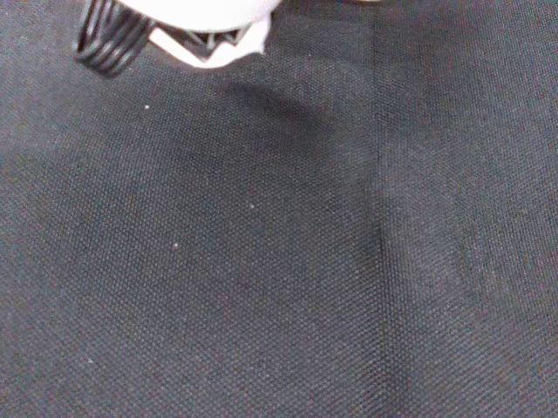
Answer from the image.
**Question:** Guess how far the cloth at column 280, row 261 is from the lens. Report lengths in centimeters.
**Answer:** 10.7 cm.

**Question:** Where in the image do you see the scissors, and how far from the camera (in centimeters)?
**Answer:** No scissors in this image.

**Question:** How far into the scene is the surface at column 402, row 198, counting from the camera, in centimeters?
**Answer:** 11.6 cm.

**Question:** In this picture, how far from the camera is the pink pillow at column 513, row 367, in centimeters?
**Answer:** Not found.

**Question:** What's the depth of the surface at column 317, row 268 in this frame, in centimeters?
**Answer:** 10.7 cm.

